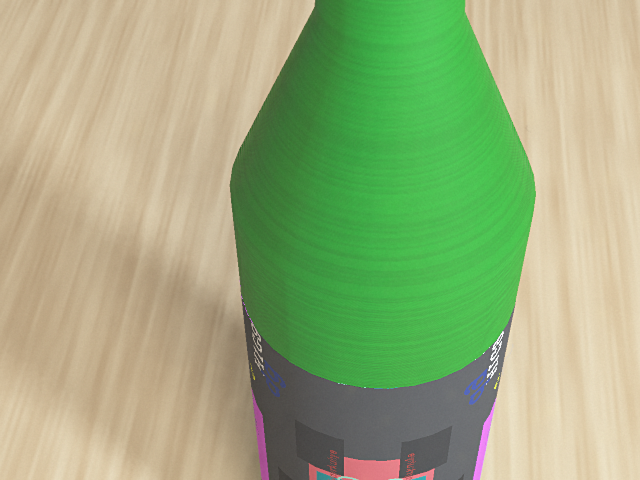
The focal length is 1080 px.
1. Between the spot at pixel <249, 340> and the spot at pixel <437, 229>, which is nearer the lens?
the spot at pixel <437, 229>
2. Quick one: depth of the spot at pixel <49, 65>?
587 millimetres
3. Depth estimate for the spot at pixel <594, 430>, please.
433 millimetres
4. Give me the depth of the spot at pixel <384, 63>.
219 millimetres
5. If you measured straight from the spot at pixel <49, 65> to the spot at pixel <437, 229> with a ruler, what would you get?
401 millimetres
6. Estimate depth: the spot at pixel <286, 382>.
285 millimetres
